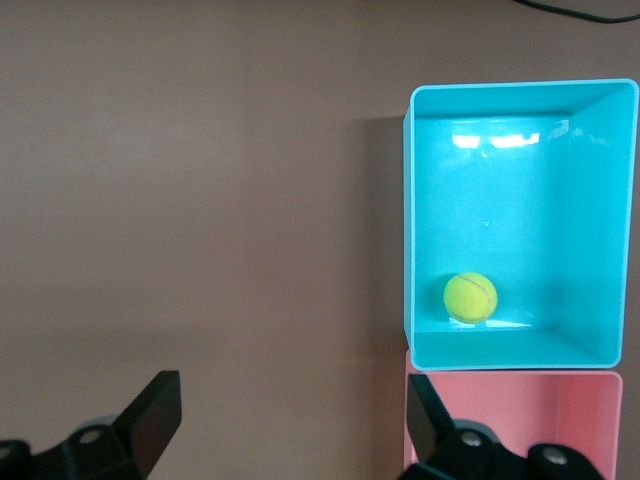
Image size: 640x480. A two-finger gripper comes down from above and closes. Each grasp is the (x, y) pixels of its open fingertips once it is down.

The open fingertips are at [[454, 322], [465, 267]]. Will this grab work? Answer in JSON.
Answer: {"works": true}

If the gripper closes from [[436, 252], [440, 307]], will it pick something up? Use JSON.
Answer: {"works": false, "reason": "slips"}

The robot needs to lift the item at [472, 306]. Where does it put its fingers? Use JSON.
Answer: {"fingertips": [[434, 291], [502, 296]]}

